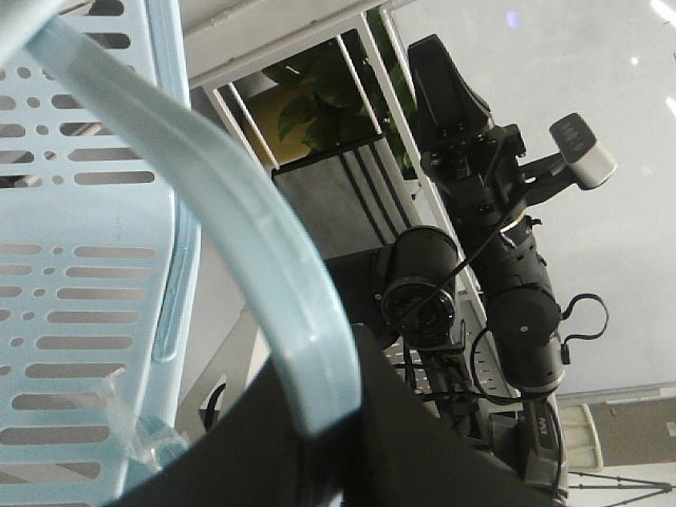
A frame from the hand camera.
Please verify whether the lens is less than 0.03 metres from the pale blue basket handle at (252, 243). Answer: No
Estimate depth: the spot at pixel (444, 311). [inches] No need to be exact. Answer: Roughly 19 inches
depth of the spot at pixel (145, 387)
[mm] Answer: Roughly 252 millimetres
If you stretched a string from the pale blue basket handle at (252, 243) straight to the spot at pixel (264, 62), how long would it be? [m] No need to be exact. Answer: Roughly 1.00 metres
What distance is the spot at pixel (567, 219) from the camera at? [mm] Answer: Roughly 1057 millimetres
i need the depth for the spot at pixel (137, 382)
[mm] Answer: Roughly 255 millimetres
